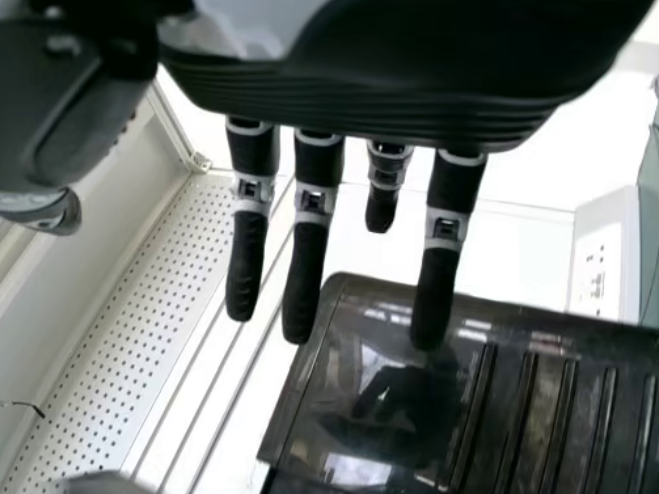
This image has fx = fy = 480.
For this image, is the surface at [507, 336] less than 330 mm away from the camera? (yes/no)
yes
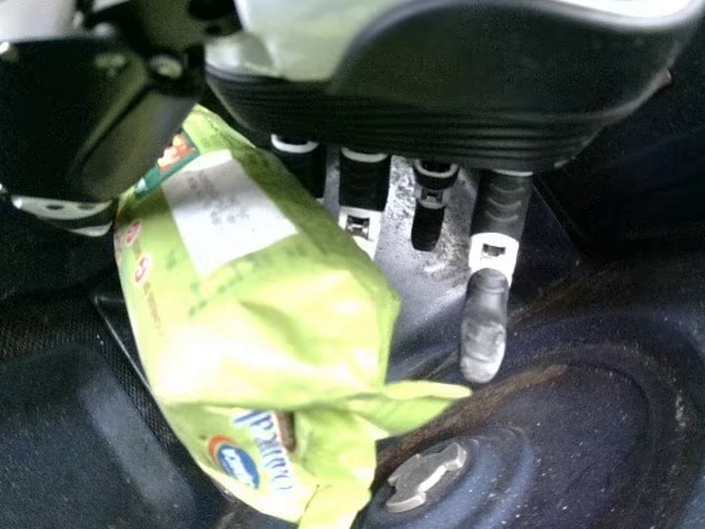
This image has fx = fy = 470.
For this image, is the surface at [177, 497] less than 200 mm away from the camera? (yes/no)
no
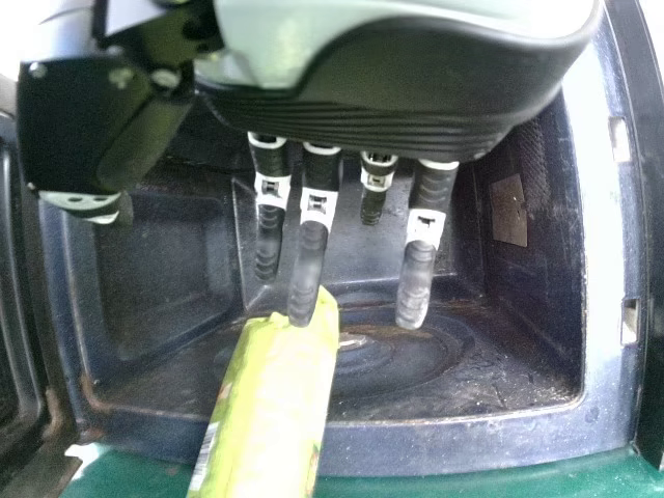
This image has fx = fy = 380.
For this image, is the biscuit packet at [272, 406] less than 320 mm away from the camera? (yes/no)
yes
